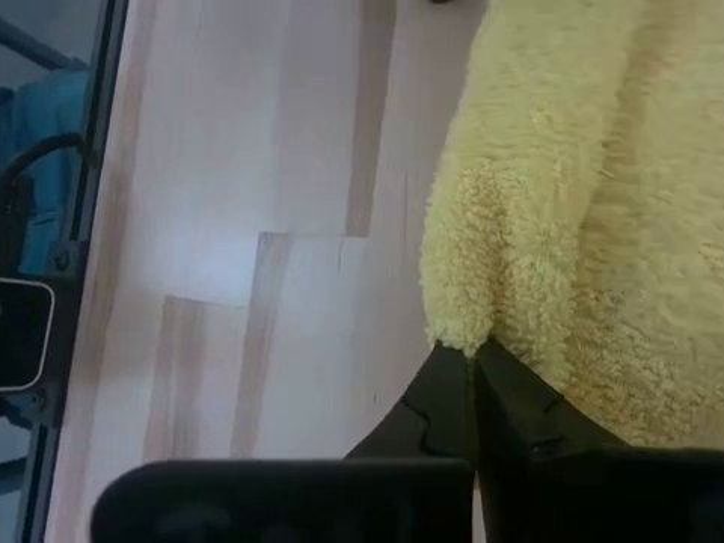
How far back from the lens is the spot at (677, 412) in centimetres? Round it.
Answer:
9 centimeters
How far back from the lens is the spot at (490, 189) in centimetres? Round it.
Answer:
10 centimeters
How far back from the lens is the spot at (350, 331) in centimetres? Round it.
Answer:
15 centimeters
